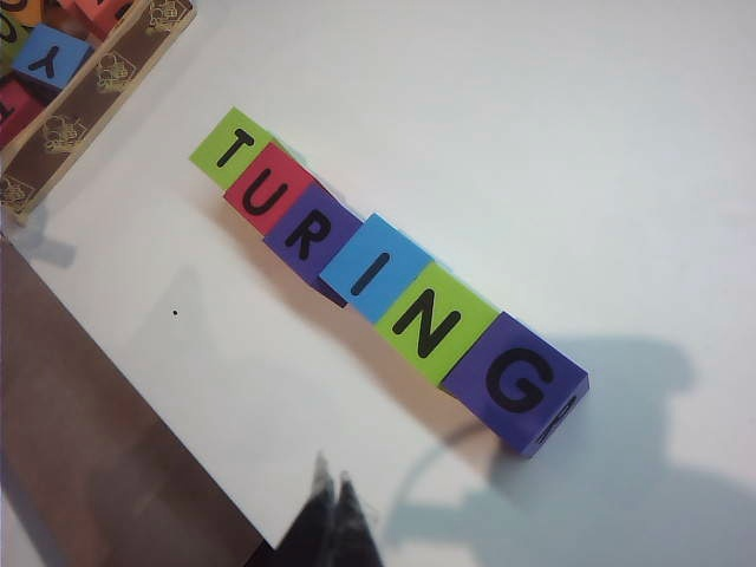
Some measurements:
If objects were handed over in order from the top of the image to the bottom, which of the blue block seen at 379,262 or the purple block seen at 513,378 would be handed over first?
the blue block
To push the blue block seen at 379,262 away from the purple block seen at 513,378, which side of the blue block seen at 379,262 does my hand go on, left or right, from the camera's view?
right
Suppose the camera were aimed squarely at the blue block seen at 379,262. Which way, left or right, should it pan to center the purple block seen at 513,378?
right
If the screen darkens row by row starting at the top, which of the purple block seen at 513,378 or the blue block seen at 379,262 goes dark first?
the blue block
